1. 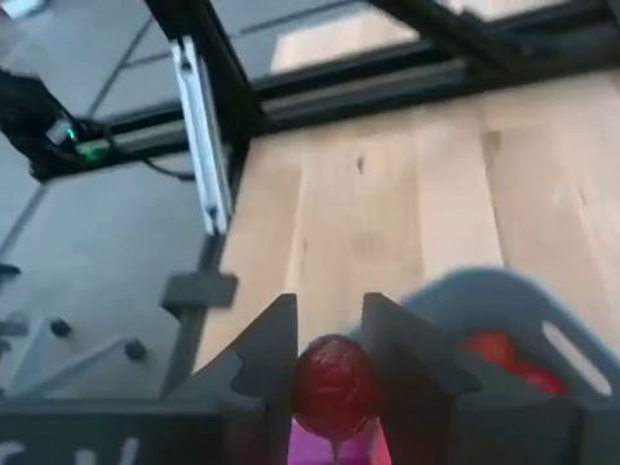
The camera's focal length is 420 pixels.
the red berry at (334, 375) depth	87 millimeters
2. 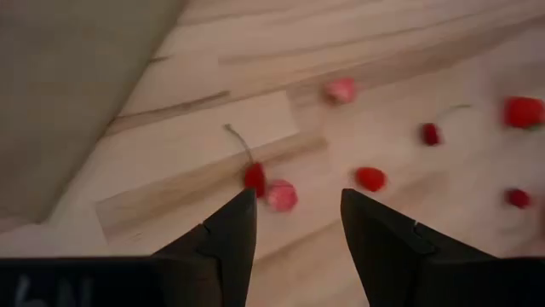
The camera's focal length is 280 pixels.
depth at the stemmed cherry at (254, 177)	240 millimeters
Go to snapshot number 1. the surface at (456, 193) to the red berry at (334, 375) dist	234 millimeters
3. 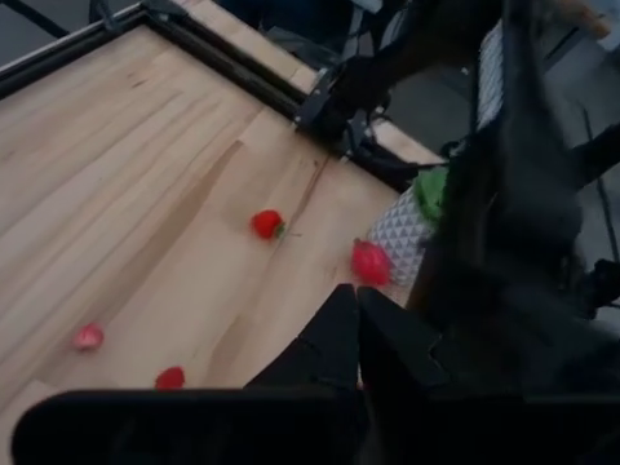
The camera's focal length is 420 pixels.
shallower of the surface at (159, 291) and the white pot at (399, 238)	the surface at (159, 291)
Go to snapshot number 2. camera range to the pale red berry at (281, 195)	239 millimeters
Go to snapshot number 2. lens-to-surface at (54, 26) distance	186 millimeters
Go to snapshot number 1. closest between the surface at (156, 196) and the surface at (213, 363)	the surface at (213, 363)
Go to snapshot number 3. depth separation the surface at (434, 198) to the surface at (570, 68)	3491 millimeters
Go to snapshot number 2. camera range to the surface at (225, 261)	62 millimeters
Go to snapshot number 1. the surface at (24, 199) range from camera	2001 millimeters
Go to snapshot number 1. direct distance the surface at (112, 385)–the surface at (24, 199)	1296 millimeters
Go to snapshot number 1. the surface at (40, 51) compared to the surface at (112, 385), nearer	the surface at (112, 385)
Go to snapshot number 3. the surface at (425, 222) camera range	565 millimeters
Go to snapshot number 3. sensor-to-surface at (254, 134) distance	697 millimeters
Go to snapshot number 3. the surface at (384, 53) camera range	537 millimeters
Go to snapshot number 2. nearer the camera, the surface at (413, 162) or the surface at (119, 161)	the surface at (119, 161)
